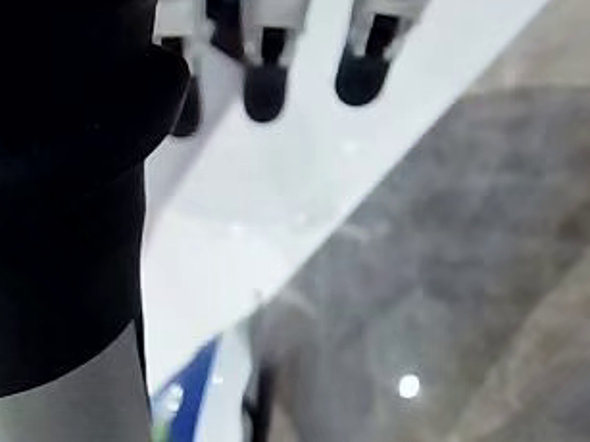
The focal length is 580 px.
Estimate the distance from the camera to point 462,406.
0.13 metres.
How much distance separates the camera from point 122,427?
0.08 metres.
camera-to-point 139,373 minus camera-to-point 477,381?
-0.06 metres.
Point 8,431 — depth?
0.07 metres.
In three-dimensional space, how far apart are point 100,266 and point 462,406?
0.10 metres.
